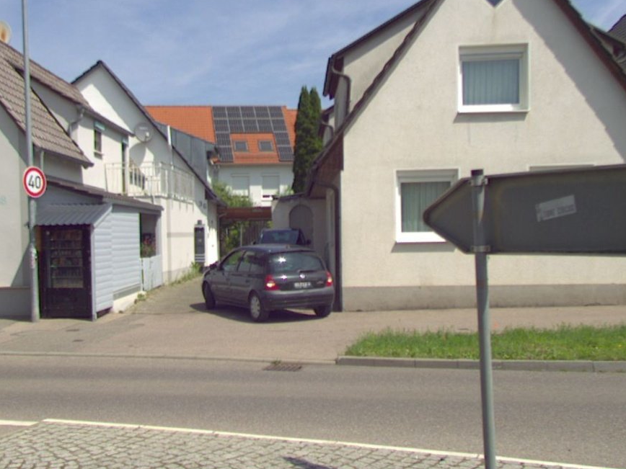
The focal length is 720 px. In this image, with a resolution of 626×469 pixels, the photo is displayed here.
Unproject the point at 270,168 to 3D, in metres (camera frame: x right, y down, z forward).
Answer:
(-3.07, -4.50, 50.31)

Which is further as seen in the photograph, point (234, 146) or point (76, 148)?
point (234, 146)

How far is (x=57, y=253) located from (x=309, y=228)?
13085mm

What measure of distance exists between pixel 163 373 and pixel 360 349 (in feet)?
8.57

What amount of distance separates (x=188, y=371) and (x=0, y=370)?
2646mm

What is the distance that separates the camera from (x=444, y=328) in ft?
41.3

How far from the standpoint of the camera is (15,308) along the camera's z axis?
578 inches

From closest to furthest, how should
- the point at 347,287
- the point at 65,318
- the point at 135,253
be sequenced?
the point at 65,318 < the point at 347,287 < the point at 135,253

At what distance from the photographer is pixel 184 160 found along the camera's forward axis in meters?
28.5

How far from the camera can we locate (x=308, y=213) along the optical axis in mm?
26437

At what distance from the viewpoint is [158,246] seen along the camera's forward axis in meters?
20.6

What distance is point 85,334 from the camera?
12.4 m

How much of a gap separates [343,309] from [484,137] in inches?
174

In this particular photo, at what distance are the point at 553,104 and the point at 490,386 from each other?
8.90m

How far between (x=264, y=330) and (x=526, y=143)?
6.56 m

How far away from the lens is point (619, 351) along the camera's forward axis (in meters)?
9.36

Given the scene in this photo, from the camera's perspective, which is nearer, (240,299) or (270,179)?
(240,299)

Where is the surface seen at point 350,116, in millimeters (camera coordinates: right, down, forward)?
(709, -2334, 14947)

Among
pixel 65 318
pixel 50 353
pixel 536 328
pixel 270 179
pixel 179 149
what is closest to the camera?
pixel 50 353

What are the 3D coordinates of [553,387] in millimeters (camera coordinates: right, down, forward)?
(2447, 1538, 7773)

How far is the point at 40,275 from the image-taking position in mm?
14392

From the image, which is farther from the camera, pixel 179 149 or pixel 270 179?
pixel 270 179

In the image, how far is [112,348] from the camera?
1101 cm
